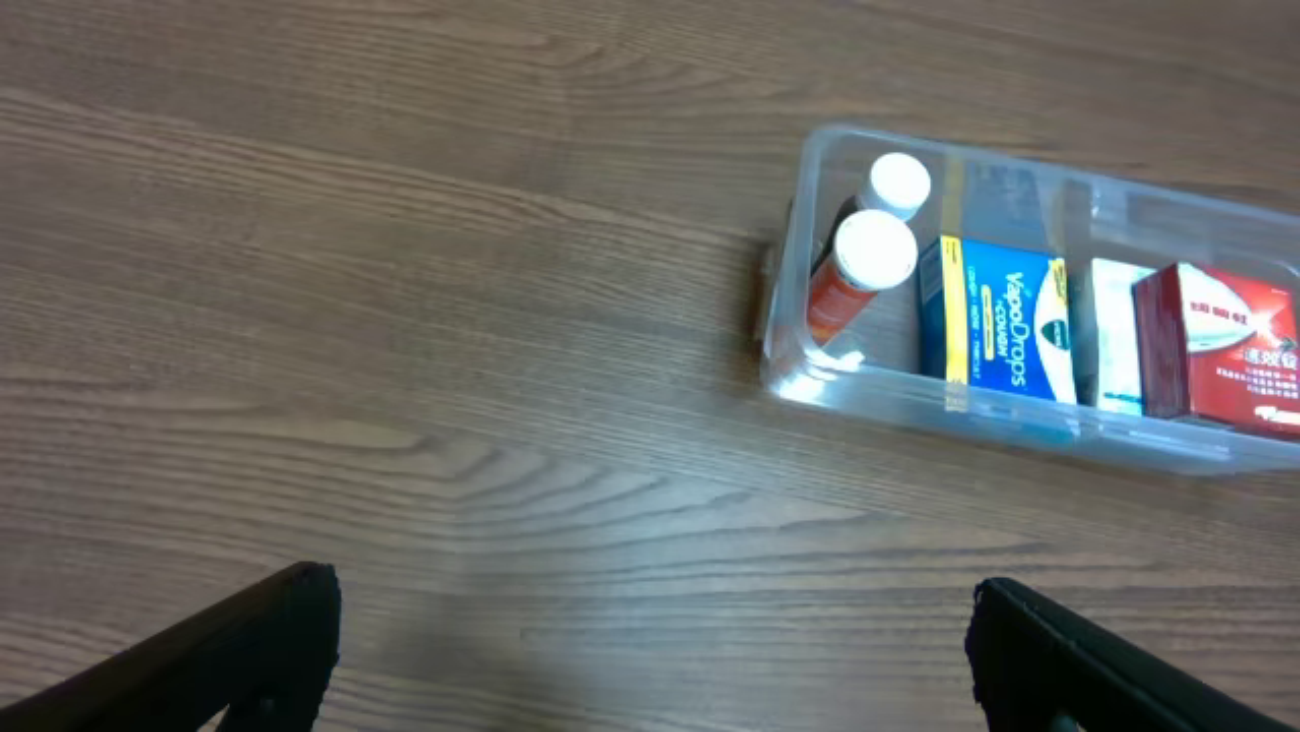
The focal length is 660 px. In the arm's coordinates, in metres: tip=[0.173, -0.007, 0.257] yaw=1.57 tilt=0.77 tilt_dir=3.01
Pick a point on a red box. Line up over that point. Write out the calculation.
Red box: at (1215, 316)
Where the gripper would land: (587, 581)
Error right in the image ≈ 0.329 m
Error up in the image ≈ 0.139 m
Image right, in the arm's axes = (cos(yaw), sin(yaw)) = (cos(1.57), sin(1.57)) = (0.001, 1.000)
Image up, in the arm's axes = (-sin(yaw), cos(yaw)) = (-1.000, 0.001)
Move = error right * image right + error up * image up = 0.329 * (0.001, 1.000) + 0.139 * (-1.000, 0.001) = (-0.139, 0.329) m
Target = tip + move = (0.173, -0.007) + (-0.139, 0.329) = (0.034, 0.322) m
Distance to move = sqrt((-0.139)^2 + 0.329^2) = 0.357 m
Lined up before the move (within 0.02 m)? 0.357 >= 0.02, so no
